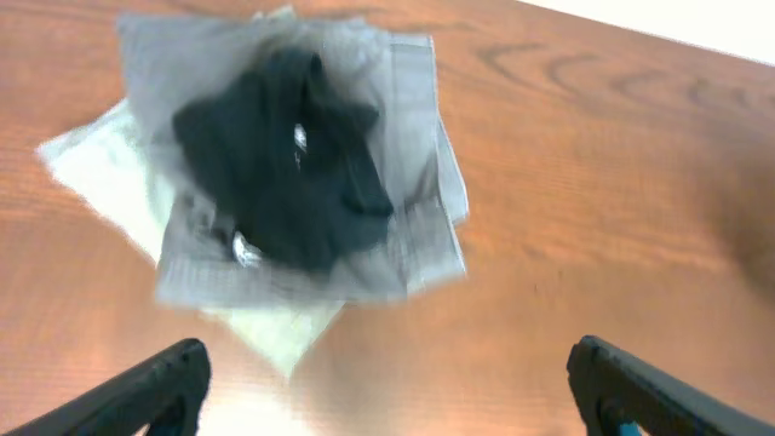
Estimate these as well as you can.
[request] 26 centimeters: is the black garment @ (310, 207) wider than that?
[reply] No.
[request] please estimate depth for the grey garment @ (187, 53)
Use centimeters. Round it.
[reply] Maybe 31 centimeters.
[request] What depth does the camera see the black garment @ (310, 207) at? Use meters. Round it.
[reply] I'd say 0.30 meters.
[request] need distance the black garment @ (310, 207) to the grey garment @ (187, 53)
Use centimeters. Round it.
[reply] Straight line: 16 centimeters.
